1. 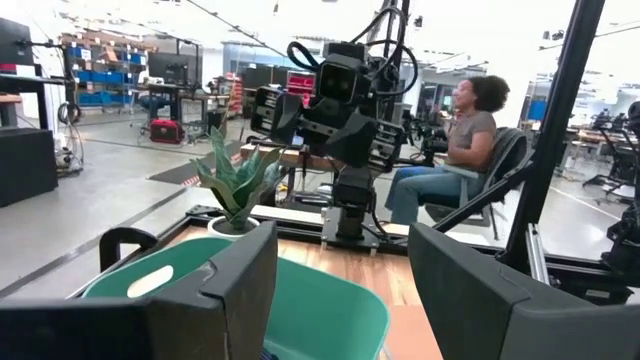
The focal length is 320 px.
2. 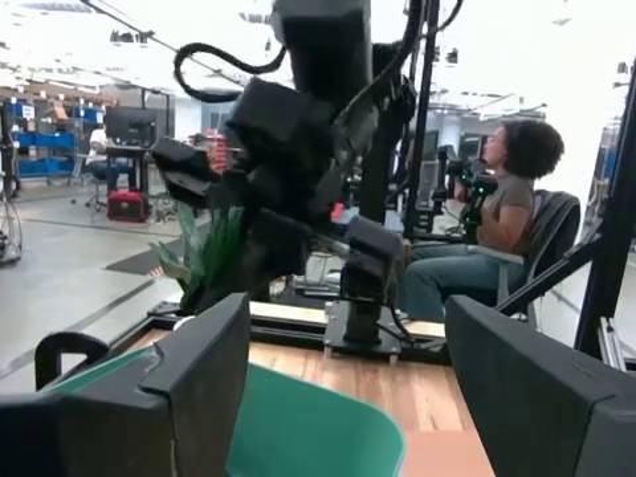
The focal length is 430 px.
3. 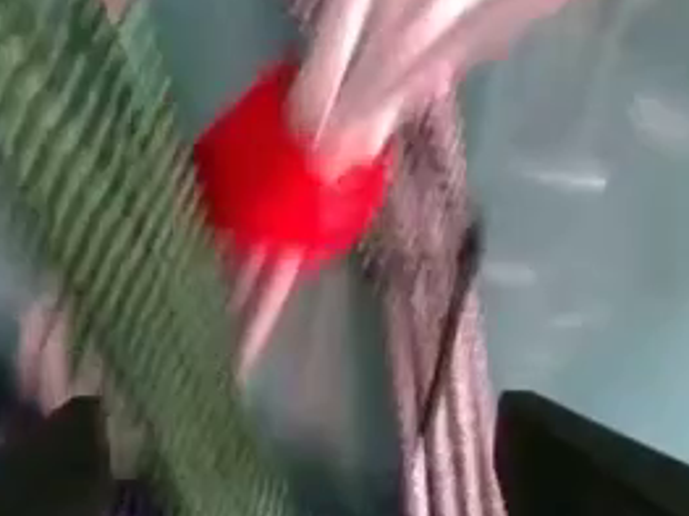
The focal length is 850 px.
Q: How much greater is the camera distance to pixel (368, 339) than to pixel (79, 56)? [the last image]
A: 4 cm
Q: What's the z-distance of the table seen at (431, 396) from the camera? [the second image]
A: 60 cm
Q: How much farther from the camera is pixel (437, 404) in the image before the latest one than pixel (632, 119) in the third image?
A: 45 cm
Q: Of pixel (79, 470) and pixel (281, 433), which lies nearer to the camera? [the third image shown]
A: pixel (79, 470)
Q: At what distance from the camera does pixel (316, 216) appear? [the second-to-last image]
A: 28 cm
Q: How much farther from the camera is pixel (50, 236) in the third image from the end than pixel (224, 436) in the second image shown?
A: 214 cm
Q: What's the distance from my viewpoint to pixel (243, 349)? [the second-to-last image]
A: 9 cm
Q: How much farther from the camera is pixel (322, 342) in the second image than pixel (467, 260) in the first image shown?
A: 64 cm
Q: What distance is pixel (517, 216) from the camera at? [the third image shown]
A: 14 cm
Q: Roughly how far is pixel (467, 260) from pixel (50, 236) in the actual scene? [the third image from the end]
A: 290 cm
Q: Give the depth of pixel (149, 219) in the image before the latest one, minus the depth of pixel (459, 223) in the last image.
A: 520 cm
